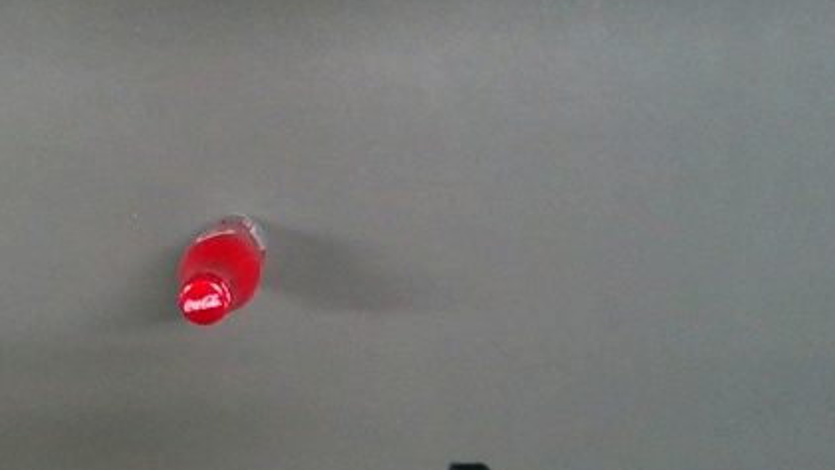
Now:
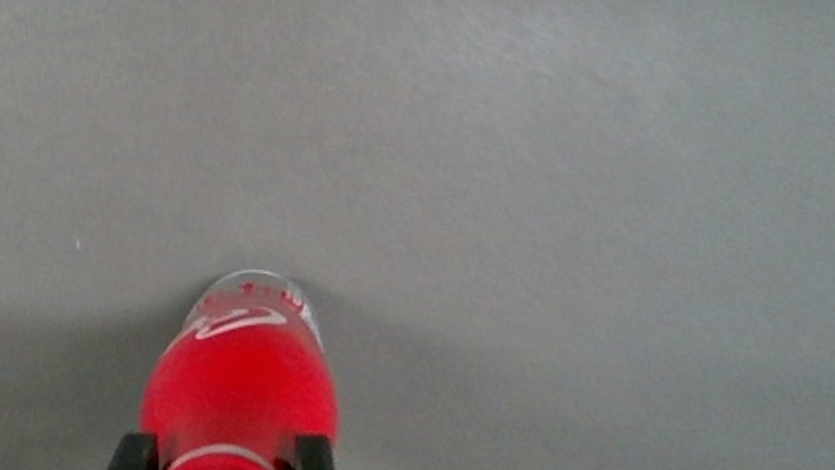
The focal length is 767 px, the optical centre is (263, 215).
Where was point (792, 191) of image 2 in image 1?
[524, 134]
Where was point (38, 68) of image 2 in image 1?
[101, 124]
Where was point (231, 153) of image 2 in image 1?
[209, 156]
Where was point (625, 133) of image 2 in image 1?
[424, 115]
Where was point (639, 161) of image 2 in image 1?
[434, 129]
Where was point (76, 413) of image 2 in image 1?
[147, 306]
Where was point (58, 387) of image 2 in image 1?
[135, 293]
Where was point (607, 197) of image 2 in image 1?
[419, 151]
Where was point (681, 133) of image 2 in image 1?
[456, 110]
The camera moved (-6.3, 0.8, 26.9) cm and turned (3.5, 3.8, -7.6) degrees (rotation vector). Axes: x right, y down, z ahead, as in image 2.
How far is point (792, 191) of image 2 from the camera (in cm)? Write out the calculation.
Same point in image 1: (524, 134)
Lens distortion: small
Corrected for the turn = (524, 134) rotated by (-3.5, -3.8, 7.6) degrees = (473, 213)
Shift in x = 473 - 792 = -319 px
Pixels from centre = 473 - 263 = 210 px
Depth = (focal length * move right - pixels from centre * move ahead) / shift = (767 * (-6.3) - 210 * 26.9) / (-319) = (-4832.1 - 5649) / (-319) = -10481.1 / (-319) = 32.9 cm
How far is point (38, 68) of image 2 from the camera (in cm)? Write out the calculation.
Same point in image 1: (101, 124)
Lens distortion: small
Corrected for the turn = (101, 124) rotated by (-3.5, -3.8, 7.6) degrees = (59, 146)
Shift in y = 146 - 68 = 78 px
Pixels from centre = 146 - 215 = -69 px
Depth = (focal length * move down - pixels from centre * move ahead) / shift = (767 * 0.8 - (-69) * 26.9) / 78 = (613.6 - (-1856.1)) / 78 = 2469.7 / 78 = 31.7 cm
